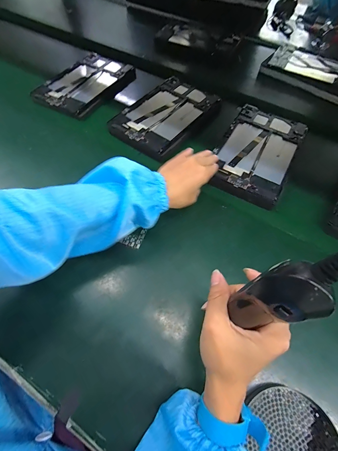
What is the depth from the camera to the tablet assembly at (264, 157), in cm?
47.4
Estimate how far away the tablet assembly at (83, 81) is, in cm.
60.7
